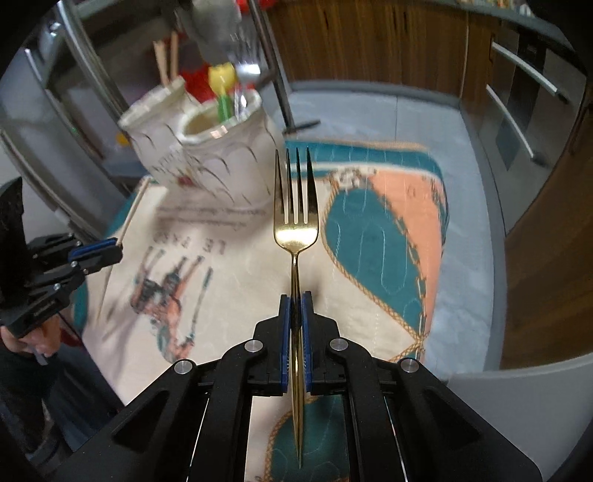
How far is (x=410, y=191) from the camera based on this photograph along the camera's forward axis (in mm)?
195

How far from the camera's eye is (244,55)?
0.507 feet

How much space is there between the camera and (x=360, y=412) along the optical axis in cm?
4.8

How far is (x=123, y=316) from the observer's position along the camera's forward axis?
0.645 feet

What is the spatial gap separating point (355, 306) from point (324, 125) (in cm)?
118.2

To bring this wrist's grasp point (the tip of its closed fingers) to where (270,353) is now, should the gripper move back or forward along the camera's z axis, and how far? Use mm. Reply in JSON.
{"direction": "back", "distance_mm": 50}

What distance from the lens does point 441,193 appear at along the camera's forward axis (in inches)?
7.65

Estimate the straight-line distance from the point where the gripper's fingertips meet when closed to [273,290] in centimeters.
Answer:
5.4

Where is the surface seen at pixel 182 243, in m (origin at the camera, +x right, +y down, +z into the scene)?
(-0.125, -0.003, 0.227)

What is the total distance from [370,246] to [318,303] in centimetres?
6.2

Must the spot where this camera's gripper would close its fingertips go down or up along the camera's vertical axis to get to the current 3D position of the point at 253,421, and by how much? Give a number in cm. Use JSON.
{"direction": "down", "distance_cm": 9.3}

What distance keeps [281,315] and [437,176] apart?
214mm

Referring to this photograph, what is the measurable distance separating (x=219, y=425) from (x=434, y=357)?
0.69 m

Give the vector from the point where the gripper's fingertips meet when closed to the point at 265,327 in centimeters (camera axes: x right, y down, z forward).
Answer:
(-1.5, -0.1, -3.5)

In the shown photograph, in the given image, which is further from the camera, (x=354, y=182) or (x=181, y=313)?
(x=354, y=182)

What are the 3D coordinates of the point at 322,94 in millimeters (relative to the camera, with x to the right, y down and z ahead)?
(176, -1030, 1311)

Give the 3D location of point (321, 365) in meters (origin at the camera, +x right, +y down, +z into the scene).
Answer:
(0.009, 0.042, 0.073)

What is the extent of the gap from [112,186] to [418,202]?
32.01 inches

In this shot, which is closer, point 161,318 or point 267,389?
point 267,389

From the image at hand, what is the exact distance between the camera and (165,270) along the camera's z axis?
0.700 ft

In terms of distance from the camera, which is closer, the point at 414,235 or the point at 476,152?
the point at 414,235

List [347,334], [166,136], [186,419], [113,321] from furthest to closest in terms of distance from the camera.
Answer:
[113,321]
[166,136]
[347,334]
[186,419]

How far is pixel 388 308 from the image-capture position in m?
0.15

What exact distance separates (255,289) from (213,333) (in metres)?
0.05

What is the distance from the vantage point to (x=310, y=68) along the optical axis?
3.929 ft

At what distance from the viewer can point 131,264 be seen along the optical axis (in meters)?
0.23

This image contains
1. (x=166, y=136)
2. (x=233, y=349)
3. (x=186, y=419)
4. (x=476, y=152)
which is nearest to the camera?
(x=186, y=419)
